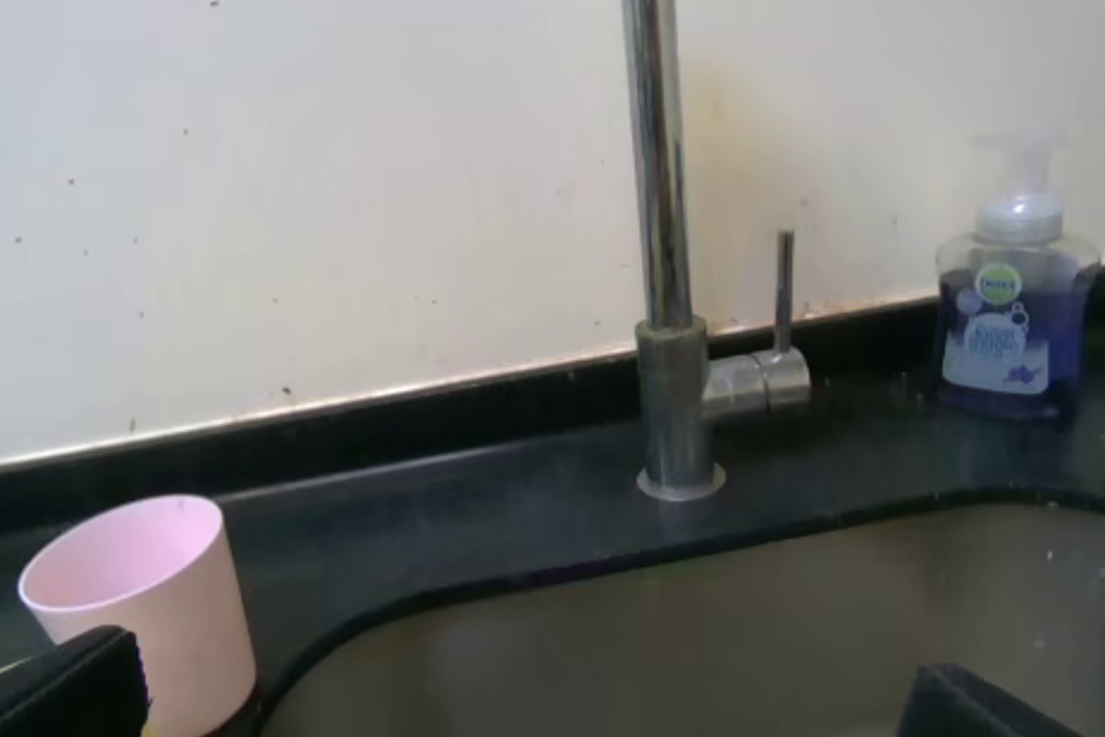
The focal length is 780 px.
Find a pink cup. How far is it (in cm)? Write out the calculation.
Position in the image: (130, 552)
Edge pixels: (94, 519), (235, 708)
Span in pixels = √((235 − 94)² + (708 − 519)²) = 236 px
Physical span ≈ 10.2 cm
Distance = focal length × physical span / span in pixels = 780 × 10.2 / 236 = 33.7 cm
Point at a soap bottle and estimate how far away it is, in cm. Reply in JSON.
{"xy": [1015, 265], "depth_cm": 45.9}
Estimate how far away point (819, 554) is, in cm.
40.2
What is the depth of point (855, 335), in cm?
53.1
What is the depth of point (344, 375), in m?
0.519
